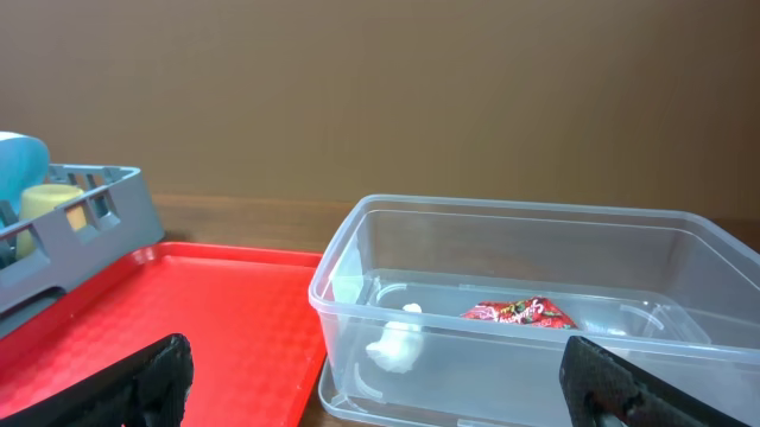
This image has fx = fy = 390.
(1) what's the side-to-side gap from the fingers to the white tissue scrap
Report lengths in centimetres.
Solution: 1.2 cm right
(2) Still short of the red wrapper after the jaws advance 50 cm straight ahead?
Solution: no
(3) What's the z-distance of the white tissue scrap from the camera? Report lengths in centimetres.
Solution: 25.9 cm
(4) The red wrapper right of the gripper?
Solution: yes
